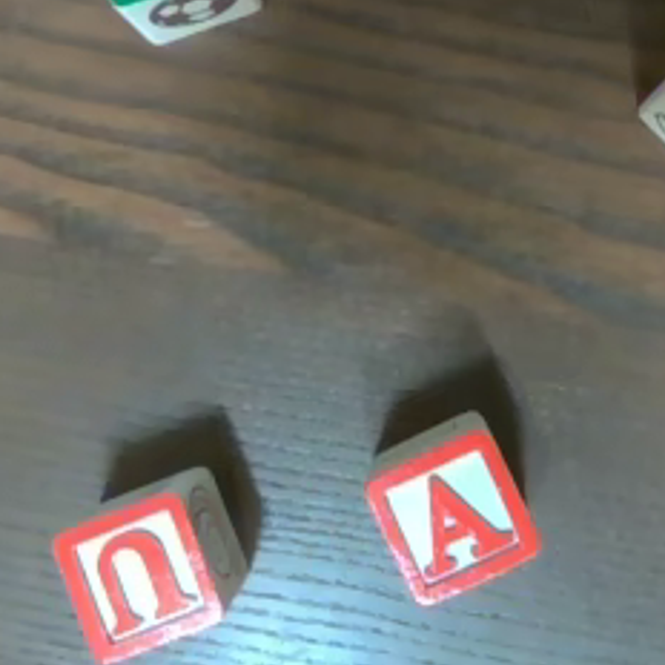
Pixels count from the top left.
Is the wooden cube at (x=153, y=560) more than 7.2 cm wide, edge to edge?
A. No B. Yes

A.

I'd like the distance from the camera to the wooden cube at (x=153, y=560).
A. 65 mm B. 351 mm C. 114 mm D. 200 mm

D.

